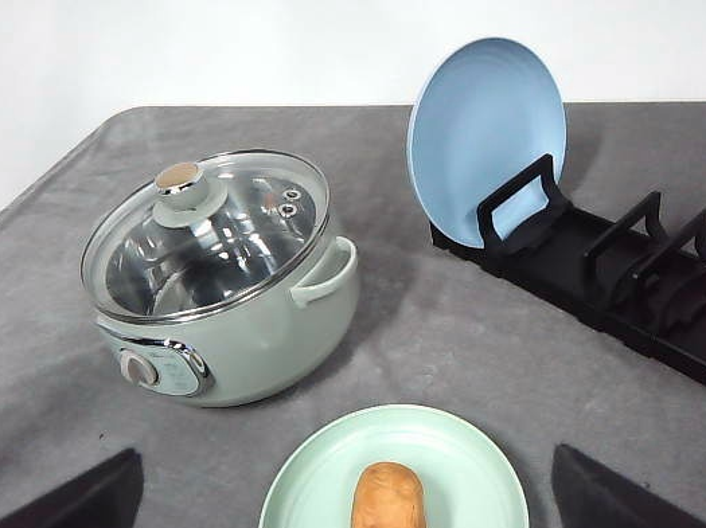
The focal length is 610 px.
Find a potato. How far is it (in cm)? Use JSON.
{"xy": [387, 520], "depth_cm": 41.6}
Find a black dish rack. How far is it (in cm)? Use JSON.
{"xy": [630, 282], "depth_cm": 54.7}
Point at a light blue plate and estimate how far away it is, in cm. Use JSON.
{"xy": [487, 114], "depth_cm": 62.4}
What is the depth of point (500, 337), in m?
0.573
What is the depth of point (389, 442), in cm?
51.1
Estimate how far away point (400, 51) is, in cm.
87.3
